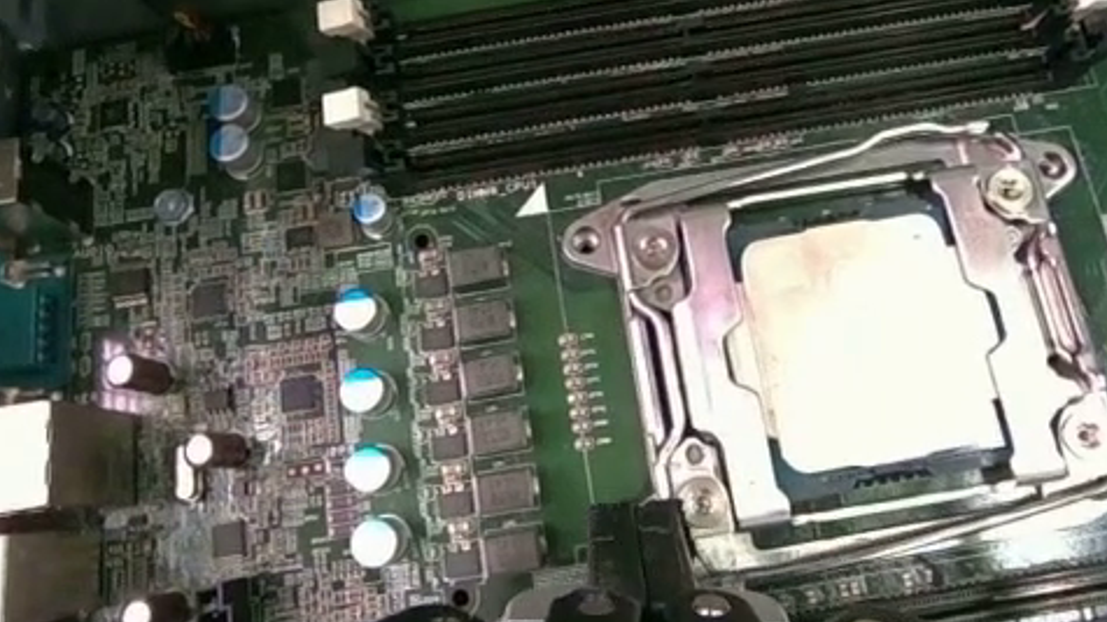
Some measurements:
How wide do my fingers need to spread to hold the cpu? Roughly is fine.
=> 2 in
Give the depth of the green motherboard relative to the camera. Roughly is fine.
=> 7 in
What is the Euclidean distance between the cpu at (870,345) and the green motherboard at (255,308)? Roughly is fine.
=> 5 in
